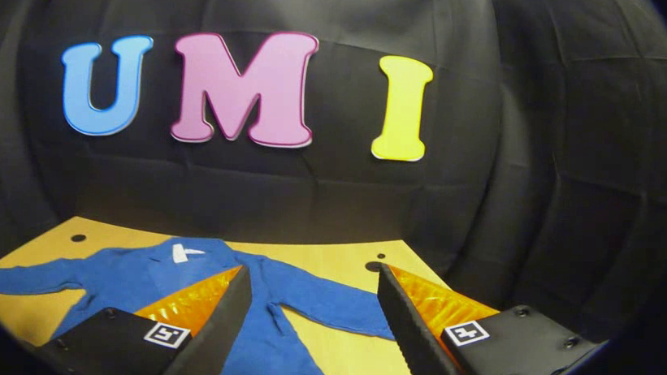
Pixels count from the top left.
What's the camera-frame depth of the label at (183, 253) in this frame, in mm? 557 mm
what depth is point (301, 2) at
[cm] 50.9 cm
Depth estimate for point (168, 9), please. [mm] 422 mm
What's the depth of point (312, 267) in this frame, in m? 0.623 m
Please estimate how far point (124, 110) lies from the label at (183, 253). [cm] 45.8 cm
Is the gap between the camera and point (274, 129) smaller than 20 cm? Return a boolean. false
